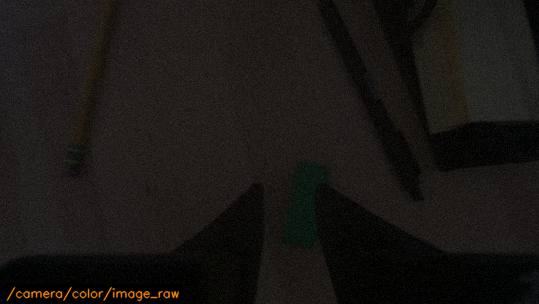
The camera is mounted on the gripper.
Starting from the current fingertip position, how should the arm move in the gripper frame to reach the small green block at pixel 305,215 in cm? right: 0.9; down: 3.2; forward: 3.5
